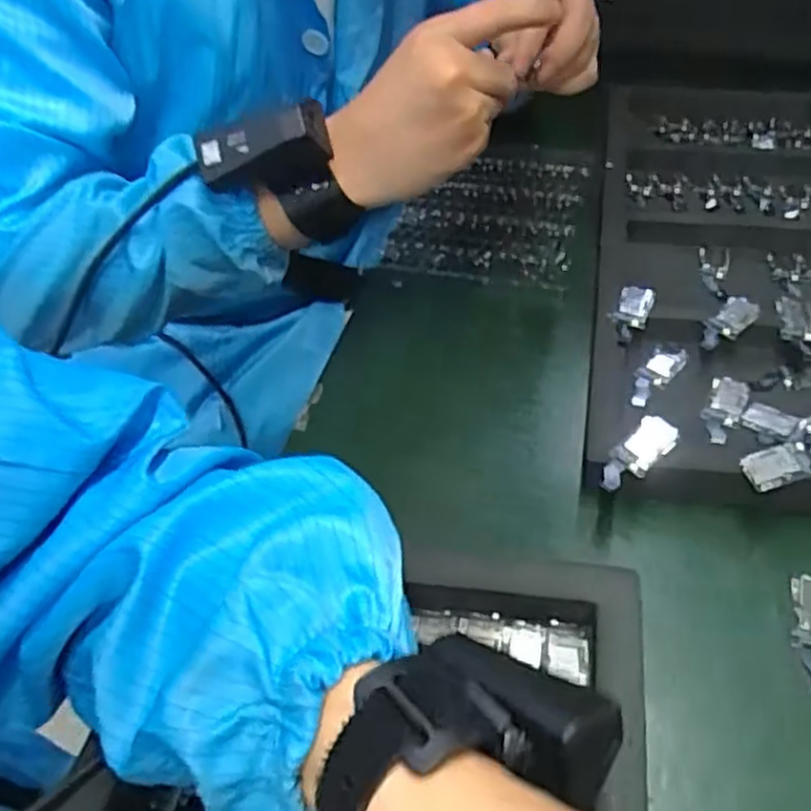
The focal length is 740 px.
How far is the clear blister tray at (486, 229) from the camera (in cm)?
63.7
